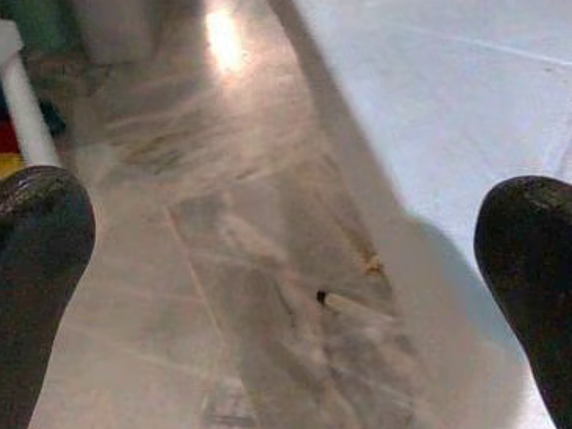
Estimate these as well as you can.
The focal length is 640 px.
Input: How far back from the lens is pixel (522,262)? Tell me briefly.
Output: Pixel (522,262) sits 91 mm from the camera.
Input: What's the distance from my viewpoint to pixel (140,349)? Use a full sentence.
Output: From the look of it, pixel (140,349) is 1021 mm from the camera.
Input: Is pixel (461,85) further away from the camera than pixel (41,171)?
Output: Yes.
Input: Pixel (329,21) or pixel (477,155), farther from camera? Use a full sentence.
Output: In terms of distance to the camera, between pixel (329,21) and pixel (477,155) the larger belongs to pixel (329,21).
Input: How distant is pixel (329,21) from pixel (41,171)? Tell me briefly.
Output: distance from pixel (41,171) to pixel (329,21) is roughly 241 mm
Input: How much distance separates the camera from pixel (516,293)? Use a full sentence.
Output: In this image, the depth of pixel (516,293) is roughly 93 mm.
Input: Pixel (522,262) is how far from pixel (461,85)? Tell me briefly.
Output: The 3D distance between pixel (461,85) and pixel (522,262) comes to 168 mm.
